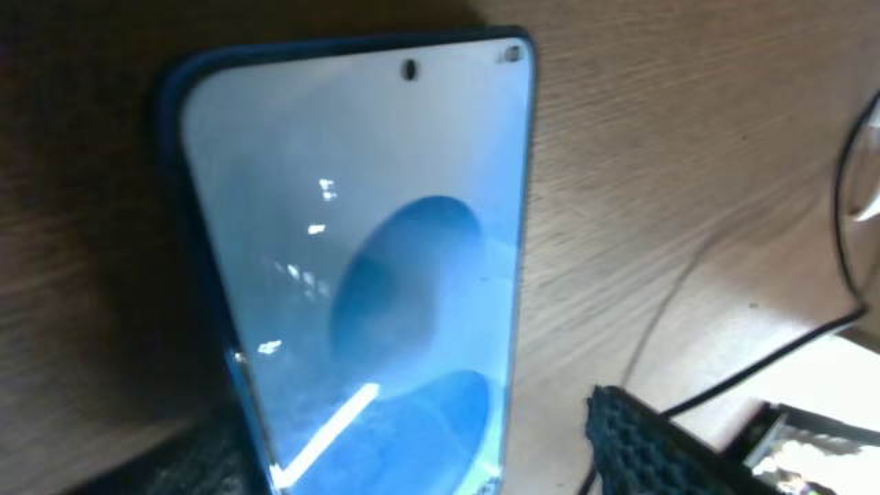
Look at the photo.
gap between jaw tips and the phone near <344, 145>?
About 57 millimetres.

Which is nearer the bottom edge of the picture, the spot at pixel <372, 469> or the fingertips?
The spot at pixel <372, 469>.

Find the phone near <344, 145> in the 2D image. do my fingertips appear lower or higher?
Lower.

